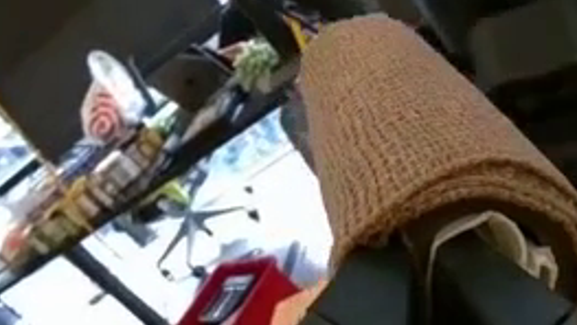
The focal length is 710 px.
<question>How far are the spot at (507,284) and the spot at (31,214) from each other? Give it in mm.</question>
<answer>2779 mm</answer>
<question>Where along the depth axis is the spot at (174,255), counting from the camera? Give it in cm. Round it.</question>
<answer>373 cm</answer>
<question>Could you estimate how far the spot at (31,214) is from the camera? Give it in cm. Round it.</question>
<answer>268 cm</answer>
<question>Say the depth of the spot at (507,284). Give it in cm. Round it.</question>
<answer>8 cm</answer>
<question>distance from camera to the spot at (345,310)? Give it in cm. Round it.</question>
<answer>8 cm</answer>
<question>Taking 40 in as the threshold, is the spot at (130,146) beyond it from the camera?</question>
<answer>yes</answer>
